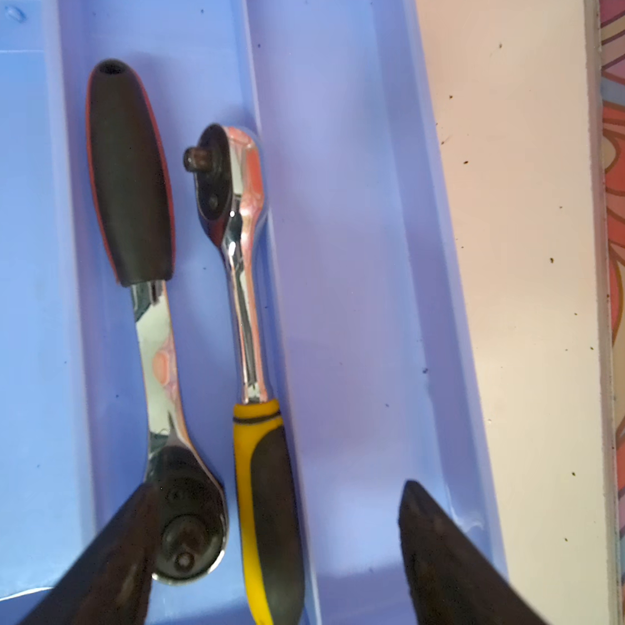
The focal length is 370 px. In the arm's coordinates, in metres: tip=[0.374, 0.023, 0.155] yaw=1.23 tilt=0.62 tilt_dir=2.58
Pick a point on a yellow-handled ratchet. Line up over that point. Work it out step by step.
Yellow-handled ratchet: pixel (257, 460)
Where the gripper would land: (259, 480)
Gap right in the picture ≈ -0.001 m
Gap up in the picture ≈ 0.006 m
Picture right, in the arm's axes = (cos(yaw), sin(yaw)) = (cos(1.23), sin(1.23)) = (0.334, 0.942)
Picture up, in the arm's axes = (-sin(yaw), cos(yaw)) = (-0.942, 0.334)
Move = gap right × picture right + gap up × picture up = -0.001 × (0.334, 0.942) + 0.006 × (-0.942, 0.334) = (-0.006, 0.001) m
Goal = tip + move = (0.374, 0.023) + (-0.006, 0.001) = (0.368, 0.024) m
Distance to move = √((-0.006)² + 0.001²) = 0.006 m
Lined up to begin with (within 0.02 m)? 0.006 < 0.02, so yes
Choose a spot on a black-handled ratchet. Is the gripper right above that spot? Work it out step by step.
Black-handled ratchet: pixel (130, 172)
Where the gripper would land: (259, 480)
Gap right in the picture ≈ -0.040 m
Gap up in the picture ≈ 0.087 m
Picture right, in the arm's axes = (cos(yaw), sin(yaw)) = (cos(1.23), sin(1.23)) = (0.334, 0.942)
Picture up, in the arm's axes = (-sin(yaw), cos(yaw)) = (-0.942, 0.334)
Move = gap right × picture right + gap up × picture up = -0.040 × (0.334, 0.942) + 0.087 × (-0.942, 0.334) = (-0.095, -0.009) m
Goal = tip + move = (0.374, 0.023) + (-0.095, -0.009) = (0.279, 0.014) m
Distance to move = √((-0.095)² + (-0.009)²) = 0.095 m
Lined up (within 0.02 m)? 0.095 ≥ 0.02, so no
